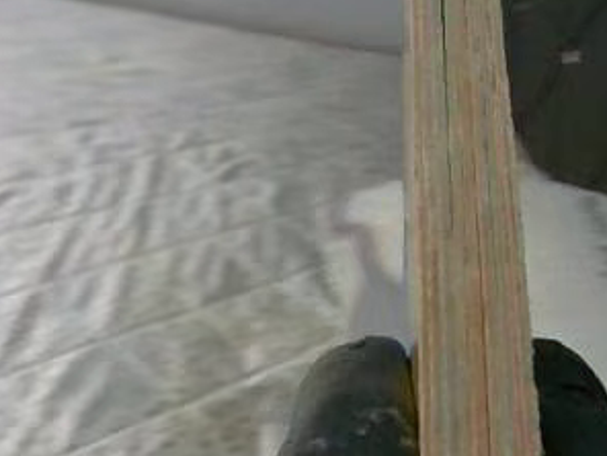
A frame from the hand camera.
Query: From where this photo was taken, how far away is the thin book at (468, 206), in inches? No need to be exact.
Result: ~3 inches
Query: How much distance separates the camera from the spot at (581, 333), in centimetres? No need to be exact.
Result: ~52 centimetres
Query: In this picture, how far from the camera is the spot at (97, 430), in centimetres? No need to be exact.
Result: ~61 centimetres
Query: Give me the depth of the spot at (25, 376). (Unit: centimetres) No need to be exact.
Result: ~65 centimetres
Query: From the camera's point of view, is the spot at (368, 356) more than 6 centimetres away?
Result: yes
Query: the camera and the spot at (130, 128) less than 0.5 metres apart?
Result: no
